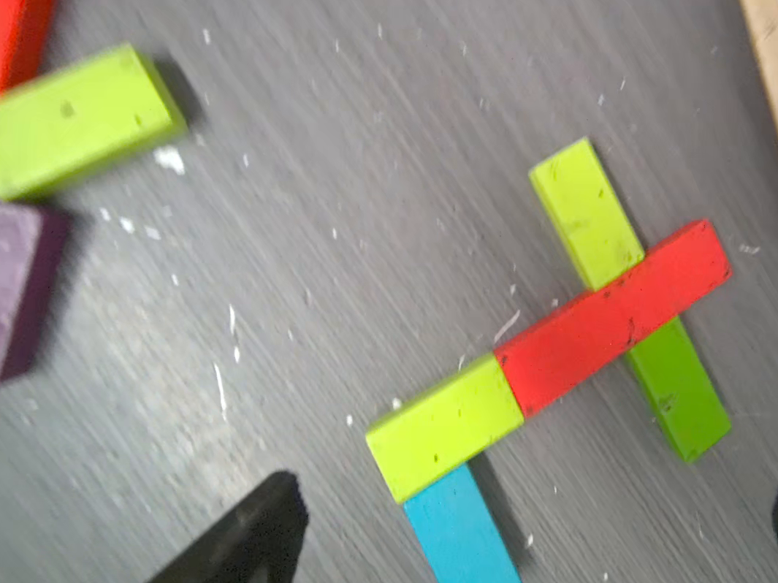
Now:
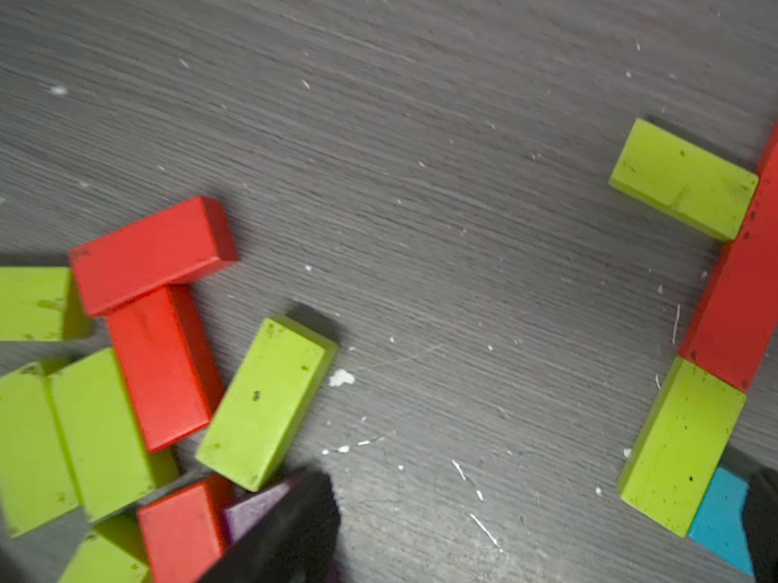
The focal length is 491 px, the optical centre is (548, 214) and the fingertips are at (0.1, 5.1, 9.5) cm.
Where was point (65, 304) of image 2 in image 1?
out of view
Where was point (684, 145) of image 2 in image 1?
[605, 188]
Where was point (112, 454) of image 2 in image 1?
out of view
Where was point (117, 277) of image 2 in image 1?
out of view
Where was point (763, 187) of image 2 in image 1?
[642, 266]
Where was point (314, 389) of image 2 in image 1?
[135, 149]
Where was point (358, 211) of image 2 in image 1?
[291, 24]
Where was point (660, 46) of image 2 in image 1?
[639, 99]
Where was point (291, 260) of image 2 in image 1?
[194, 16]
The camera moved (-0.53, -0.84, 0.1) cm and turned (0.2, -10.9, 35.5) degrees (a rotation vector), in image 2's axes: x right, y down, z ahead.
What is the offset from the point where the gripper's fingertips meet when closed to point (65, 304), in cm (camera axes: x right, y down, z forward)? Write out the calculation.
Same point in image 1: out of view, so can't triangulate
Estimated depth ~ 21.6 cm
Right of the camera ~ -21.3 cm
Down from the camera ~ 3.7 cm
Offset = (right, down, depth) - fingertips = (-21.3, 3.7, 21.6) - (0.1, 5.1, 9.5) = (-21.4, -1.4, 12.1) cm
Between the fingers? no
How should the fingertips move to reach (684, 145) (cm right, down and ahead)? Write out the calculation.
Same point in image 1: (605, 188)
Lens distortion: small, but non-square pixels can throw off triangulation
Estimated depth ~ 22.1 cm
Right of the camera ~ 6.1 cm
Down from the camera ~ -2.9 cm
Offset = (right, down, depth) - fingertips = (6.1, -2.9, 22.1) - (0.1, 5.1, 9.5) = (6.0, -8.0, 12.6) cm
Between the fingers? no
